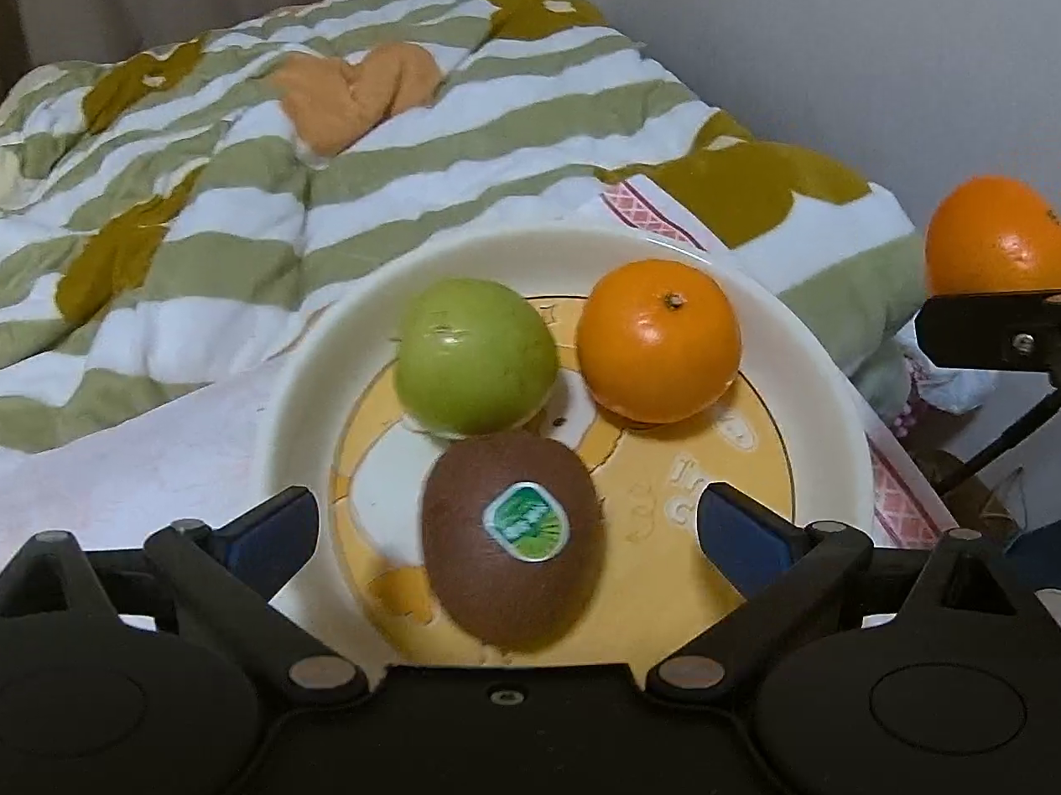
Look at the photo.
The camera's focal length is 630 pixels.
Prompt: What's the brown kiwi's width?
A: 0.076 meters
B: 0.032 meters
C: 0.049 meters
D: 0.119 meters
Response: C

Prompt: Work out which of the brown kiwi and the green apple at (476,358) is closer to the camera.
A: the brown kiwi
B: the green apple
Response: A

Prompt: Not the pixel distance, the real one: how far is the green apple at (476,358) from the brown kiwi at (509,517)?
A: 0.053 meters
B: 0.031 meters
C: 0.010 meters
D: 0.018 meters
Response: A

